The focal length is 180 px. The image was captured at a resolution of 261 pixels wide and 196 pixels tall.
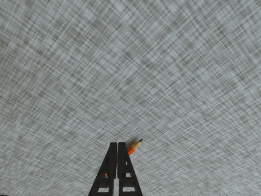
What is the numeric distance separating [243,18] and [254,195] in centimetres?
35.9

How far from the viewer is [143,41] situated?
181mm

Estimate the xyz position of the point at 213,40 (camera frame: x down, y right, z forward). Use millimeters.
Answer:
(-58, 83, 180)

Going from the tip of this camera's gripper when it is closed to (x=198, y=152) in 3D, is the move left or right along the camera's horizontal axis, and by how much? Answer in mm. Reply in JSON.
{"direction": "right", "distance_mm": 117}

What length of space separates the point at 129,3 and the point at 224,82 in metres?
0.136

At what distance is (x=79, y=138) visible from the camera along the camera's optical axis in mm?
265

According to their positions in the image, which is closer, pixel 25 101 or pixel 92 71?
pixel 92 71

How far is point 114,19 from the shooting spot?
0.169 m

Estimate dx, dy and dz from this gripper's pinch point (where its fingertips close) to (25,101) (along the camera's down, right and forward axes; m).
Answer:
(-0.034, -0.121, 0.077)

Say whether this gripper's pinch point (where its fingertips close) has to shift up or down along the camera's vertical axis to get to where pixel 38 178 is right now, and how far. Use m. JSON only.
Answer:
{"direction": "down", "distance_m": 0.108}

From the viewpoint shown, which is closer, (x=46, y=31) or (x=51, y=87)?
(x=46, y=31)

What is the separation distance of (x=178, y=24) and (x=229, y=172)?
278 millimetres

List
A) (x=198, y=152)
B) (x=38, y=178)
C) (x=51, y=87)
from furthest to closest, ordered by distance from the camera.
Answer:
(x=38, y=178), (x=198, y=152), (x=51, y=87)

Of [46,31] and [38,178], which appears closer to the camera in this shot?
[46,31]

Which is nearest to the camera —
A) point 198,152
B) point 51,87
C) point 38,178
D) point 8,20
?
point 8,20

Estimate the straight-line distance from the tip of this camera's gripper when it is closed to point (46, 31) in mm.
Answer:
128

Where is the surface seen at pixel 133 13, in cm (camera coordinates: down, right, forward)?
(-7.7, 0.3, 16.6)

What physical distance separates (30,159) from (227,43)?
323mm

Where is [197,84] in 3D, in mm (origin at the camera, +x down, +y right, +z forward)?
(-16, 78, 210)

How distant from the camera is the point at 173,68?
0.199m

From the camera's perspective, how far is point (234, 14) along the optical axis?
0.166 meters

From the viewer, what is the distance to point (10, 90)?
216mm

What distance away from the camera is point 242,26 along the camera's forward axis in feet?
0.566

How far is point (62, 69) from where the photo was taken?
0.199 m

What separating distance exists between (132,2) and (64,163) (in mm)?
265

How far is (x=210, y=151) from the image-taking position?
28.2 cm

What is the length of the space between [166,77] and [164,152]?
0.135m
